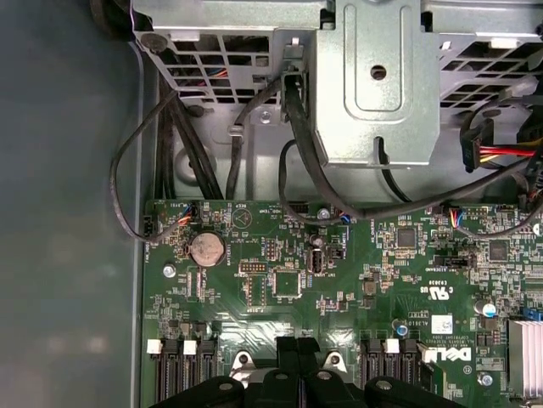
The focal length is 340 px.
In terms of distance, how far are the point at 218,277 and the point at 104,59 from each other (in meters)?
0.132

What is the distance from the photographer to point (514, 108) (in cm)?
21.4

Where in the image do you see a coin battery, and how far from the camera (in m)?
[205,248], 0.201 m

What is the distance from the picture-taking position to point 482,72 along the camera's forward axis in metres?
0.167

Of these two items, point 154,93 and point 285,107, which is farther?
point 154,93

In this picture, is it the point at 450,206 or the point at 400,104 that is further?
the point at 450,206

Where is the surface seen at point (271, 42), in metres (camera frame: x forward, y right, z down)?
(0.142, 0.000, -0.070)

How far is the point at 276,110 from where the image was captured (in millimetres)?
223

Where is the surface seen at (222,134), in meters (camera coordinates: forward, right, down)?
(0.229, -0.033, -0.050)

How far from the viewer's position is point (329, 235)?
208 millimetres

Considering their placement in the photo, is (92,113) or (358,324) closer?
(92,113)

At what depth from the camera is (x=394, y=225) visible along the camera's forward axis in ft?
0.685

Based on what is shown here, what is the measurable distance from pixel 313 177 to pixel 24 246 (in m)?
0.109

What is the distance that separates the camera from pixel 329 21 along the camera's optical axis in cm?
13.5

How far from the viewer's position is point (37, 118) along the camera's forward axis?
116 mm

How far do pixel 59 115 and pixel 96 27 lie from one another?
5.3cm

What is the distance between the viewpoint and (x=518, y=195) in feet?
0.689

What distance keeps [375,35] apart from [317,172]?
5.7 centimetres
